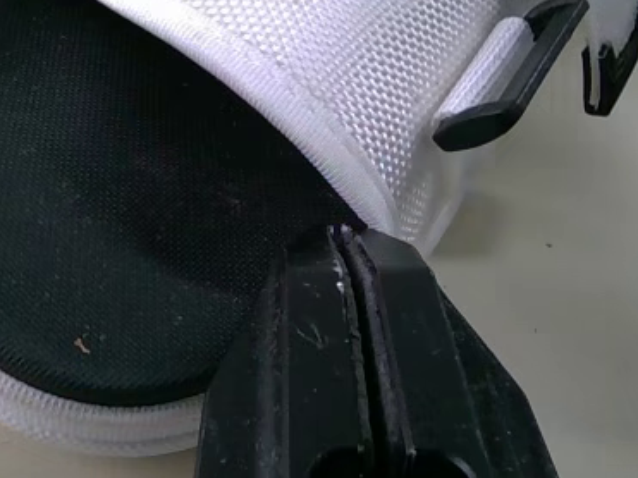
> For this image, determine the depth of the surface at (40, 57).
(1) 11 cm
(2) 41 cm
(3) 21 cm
1
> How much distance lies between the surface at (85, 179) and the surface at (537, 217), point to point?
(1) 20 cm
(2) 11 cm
2
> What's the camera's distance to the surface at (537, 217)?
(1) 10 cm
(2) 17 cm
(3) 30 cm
2
